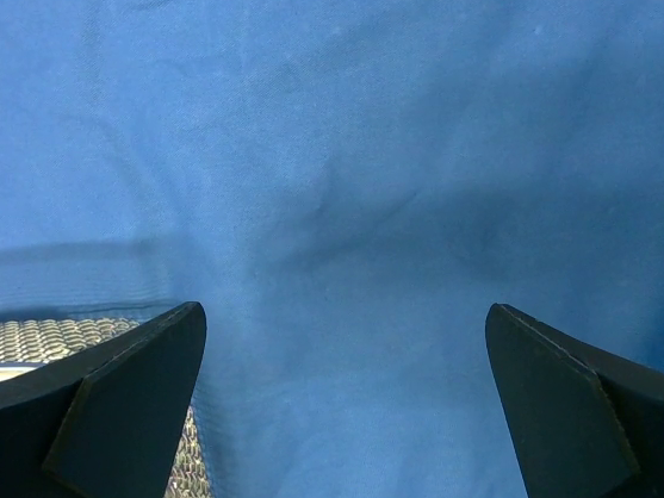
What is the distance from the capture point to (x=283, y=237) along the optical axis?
0.20 metres

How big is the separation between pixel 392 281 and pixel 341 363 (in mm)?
45

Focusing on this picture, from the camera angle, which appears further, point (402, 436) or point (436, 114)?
point (402, 436)

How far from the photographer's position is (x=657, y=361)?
18.8cm

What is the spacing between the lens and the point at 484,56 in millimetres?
170

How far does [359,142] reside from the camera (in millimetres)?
185

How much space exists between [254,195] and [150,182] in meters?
0.05

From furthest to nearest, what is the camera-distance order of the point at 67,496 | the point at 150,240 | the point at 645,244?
1. the point at 150,240
2. the point at 645,244
3. the point at 67,496

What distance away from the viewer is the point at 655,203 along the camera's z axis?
173 millimetres

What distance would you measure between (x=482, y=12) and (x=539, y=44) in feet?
0.08

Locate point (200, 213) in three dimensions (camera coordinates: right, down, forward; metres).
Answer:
(-0.056, -0.015, 0.201)

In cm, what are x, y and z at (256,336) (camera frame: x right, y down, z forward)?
(-3.4, 4.0, 21.2)

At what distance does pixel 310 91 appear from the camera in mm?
182

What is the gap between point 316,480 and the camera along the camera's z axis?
228 millimetres

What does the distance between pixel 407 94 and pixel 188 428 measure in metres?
0.18

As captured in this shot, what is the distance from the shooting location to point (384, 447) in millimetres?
218

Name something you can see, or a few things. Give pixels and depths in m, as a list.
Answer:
- cloth (360, 178): 0.188 m

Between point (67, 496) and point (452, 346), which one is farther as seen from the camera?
point (452, 346)
